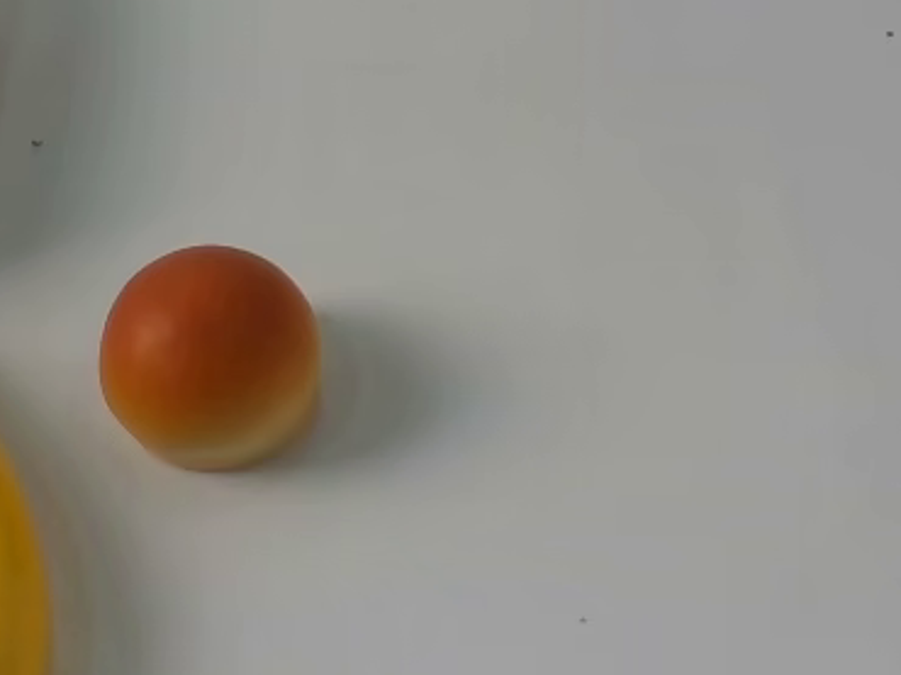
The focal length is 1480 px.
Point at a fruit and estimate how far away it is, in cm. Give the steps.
Position in the image: (210, 352)
Edges: (210, 247), (210, 471)
Span in the image = 471 - 247 = 224 px
Real span: about 6.6 cm
Depth = focal length * real span / span in the image = 1480 * 6.6 / 224 = 43.6 cm
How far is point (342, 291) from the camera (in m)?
0.487
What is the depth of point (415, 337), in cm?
47.2
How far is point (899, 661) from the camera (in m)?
0.393
